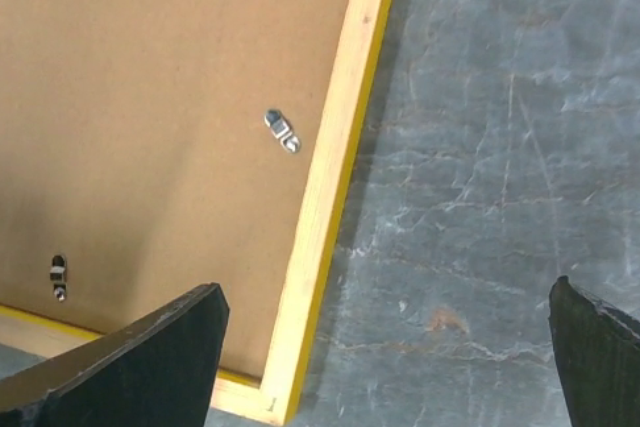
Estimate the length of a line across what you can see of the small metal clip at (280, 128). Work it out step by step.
True span ≈ 2.4 cm
Endpoints: (268, 110), (297, 151)
Span in the image = √((297 - 268)² + (151 - 110)²) = 50 px
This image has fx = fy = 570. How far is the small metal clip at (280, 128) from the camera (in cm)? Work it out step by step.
Depth = focal length · true span / span in the image = 570 · 2.4 / 50 = 27.4 cm
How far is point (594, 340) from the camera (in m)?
0.117
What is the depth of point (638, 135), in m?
0.260
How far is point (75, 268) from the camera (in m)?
0.288
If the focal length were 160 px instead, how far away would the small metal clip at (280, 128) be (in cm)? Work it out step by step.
Depth = focal length · true span / span in the image = 160 · 2.4 / 50 = 7.7 cm
